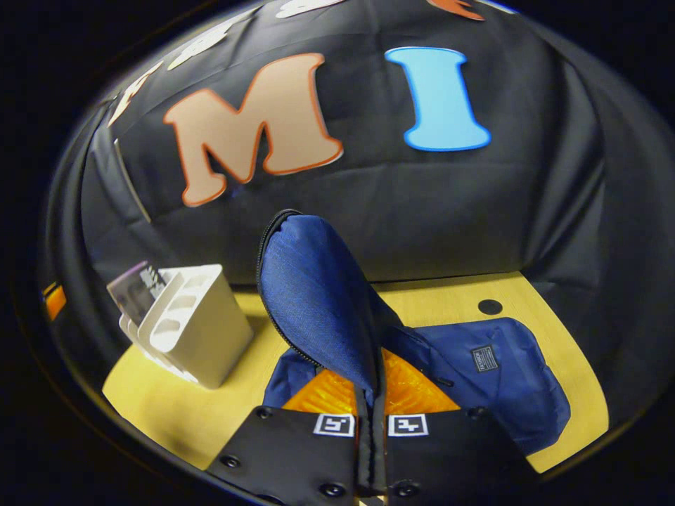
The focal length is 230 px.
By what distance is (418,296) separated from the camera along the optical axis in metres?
0.470

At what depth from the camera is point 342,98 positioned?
291 mm

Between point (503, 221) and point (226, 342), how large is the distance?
0.647m

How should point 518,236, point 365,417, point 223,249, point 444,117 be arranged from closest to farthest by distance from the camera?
1. point 365,417
2. point 444,117
3. point 518,236
4. point 223,249

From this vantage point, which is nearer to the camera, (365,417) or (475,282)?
(365,417)

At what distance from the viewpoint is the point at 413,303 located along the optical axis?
0.455 meters

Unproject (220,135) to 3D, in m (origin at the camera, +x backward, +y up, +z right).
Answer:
(-0.342, 0.260, -0.245)

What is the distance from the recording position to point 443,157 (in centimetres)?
32.3

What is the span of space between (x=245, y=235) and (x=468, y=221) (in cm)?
49.9

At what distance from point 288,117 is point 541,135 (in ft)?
1.571

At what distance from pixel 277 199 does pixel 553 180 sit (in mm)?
594

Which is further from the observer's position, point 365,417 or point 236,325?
point 236,325

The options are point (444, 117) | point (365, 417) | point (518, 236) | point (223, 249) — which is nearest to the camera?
point (365, 417)

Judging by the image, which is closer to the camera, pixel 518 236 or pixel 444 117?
pixel 444 117

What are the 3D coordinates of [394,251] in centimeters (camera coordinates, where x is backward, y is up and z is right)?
(-47.1, 0.5, 12.2)

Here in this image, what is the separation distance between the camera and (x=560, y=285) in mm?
390

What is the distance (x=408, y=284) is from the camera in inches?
20.53

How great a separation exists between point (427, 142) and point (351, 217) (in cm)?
21.7

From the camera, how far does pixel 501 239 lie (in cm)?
40.3

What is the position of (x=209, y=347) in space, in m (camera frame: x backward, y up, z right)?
(-0.343, -0.197, -0.254)

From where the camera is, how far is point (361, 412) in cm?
6.8

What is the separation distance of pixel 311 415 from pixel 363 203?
39.5cm

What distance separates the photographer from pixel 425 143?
31.6 centimetres
